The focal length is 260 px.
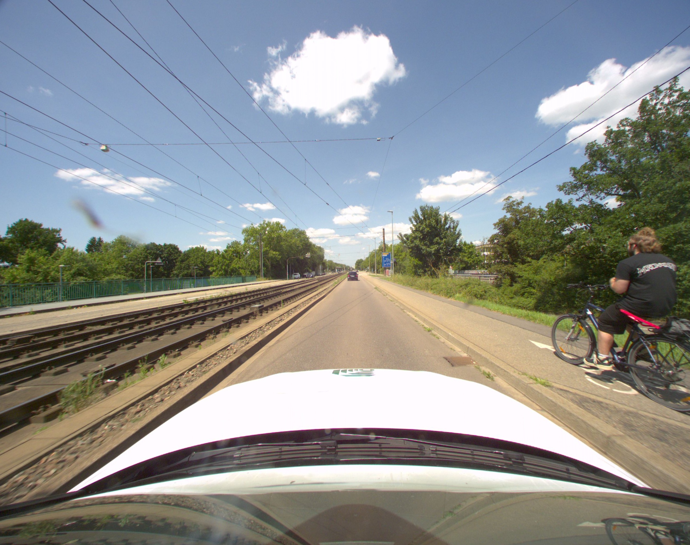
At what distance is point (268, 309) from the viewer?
10789 millimetres

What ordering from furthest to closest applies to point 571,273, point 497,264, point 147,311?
1. point 497,264
2. point 571,273
3. point 147,311

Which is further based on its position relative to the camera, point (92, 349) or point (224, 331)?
point (224, 331)

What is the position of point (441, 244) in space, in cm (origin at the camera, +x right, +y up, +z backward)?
(651, 186, -1829)

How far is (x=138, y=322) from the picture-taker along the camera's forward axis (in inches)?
323

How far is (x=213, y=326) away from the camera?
784 cm

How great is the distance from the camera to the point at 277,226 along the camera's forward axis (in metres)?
65.5

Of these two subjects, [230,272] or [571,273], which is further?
[230,272]

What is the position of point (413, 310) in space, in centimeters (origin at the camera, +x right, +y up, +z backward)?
(230, -140, -938)

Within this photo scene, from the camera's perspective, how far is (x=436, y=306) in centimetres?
949

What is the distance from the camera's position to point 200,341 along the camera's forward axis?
602 centimetres

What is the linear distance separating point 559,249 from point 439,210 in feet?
27.4

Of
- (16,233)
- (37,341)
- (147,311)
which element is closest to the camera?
(37,341)

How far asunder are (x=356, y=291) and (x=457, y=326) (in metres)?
13.7

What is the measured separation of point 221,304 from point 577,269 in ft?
67.2

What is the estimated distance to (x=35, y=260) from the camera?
123 feet

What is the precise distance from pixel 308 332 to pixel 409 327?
9.03 feet

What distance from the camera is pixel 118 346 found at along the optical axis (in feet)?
18.2

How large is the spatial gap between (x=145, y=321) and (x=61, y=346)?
260 cm

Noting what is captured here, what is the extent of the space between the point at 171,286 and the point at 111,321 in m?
23.1

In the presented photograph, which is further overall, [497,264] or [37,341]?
[497,264]

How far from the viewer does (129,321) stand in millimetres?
9106

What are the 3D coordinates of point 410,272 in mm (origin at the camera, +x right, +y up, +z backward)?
(5922, -114, -25390)
